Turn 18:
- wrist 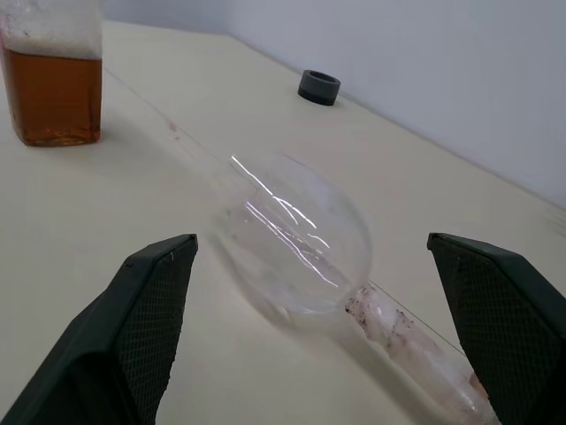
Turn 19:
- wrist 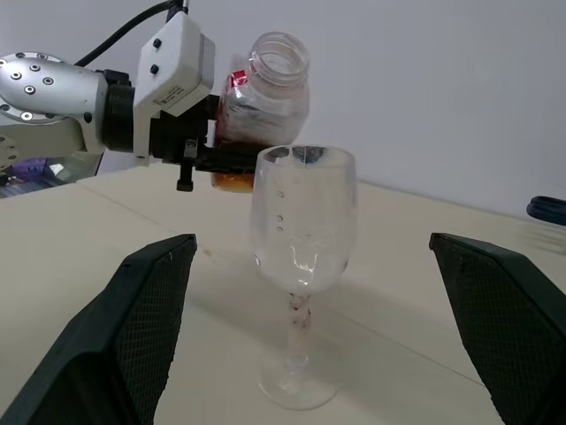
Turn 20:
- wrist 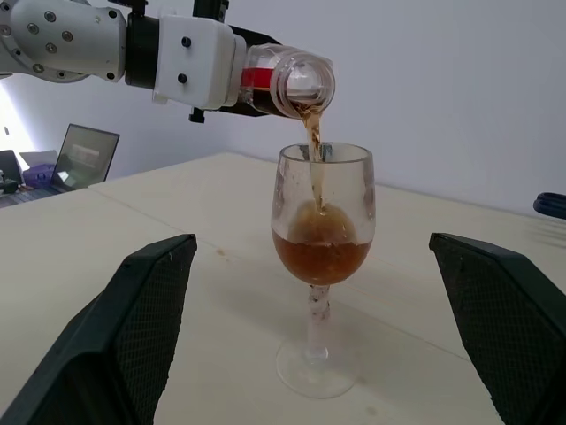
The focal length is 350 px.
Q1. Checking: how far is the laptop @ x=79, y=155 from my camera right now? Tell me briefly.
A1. About 108.3 cm.

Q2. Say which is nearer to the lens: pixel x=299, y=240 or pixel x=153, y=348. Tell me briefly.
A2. pixel x=153, y=348

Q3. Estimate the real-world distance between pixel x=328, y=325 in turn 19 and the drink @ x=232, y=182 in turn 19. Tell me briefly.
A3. Best guess: 17.4 cm.

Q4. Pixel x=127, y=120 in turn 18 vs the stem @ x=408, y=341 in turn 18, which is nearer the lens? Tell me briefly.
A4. Looks like the stem @ x=408, y=341 in turn 18.

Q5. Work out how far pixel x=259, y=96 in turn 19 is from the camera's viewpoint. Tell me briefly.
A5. Around 21.2 cm.

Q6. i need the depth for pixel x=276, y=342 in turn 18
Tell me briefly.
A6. 17.8 cm, roughly.

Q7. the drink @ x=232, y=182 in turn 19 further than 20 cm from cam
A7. Yes

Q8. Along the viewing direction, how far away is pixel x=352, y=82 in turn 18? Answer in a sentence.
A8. It's about 60.7 cm away.

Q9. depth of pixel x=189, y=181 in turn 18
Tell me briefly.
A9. Roughly 27.4 cm from the viewpoint.

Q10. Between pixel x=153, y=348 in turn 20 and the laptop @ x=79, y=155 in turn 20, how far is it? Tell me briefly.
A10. 119.6 cm

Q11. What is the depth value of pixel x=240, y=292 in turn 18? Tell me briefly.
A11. About 19.9 cm.

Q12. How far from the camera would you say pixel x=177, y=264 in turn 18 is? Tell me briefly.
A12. About 8.5 cm from the camera.

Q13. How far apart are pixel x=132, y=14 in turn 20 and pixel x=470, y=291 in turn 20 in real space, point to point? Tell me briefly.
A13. Roughly 24.8 cm in a straight line.

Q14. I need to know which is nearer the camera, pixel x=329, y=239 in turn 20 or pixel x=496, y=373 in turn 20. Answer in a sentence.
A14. Pixel x=496, y=373 in turn 20 is nearer.

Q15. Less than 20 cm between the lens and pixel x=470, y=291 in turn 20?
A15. Yes

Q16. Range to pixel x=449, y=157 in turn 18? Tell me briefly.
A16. Roughly 53.3 cm.

